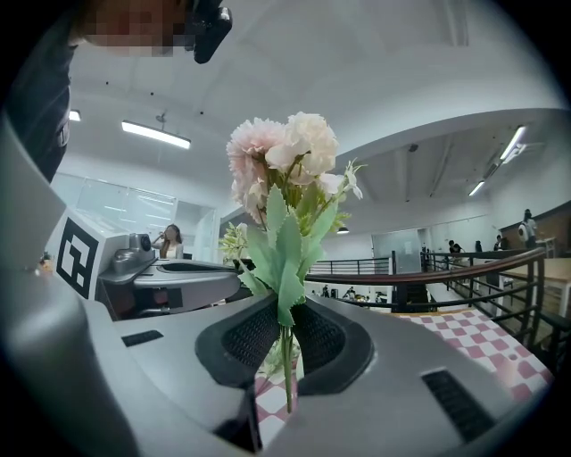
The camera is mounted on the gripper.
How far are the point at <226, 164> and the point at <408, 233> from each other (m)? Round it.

8.0

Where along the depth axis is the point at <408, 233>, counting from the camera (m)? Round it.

5.1

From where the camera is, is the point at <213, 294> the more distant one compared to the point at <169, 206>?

No

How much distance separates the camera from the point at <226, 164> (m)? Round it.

3.4

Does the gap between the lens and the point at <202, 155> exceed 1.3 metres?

Yes

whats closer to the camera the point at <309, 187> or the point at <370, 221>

point at <309, 187>

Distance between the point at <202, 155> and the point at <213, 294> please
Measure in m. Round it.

4.0

